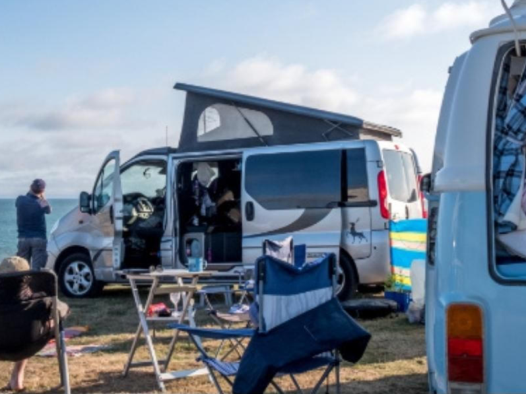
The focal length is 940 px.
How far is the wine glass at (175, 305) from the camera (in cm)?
871.9
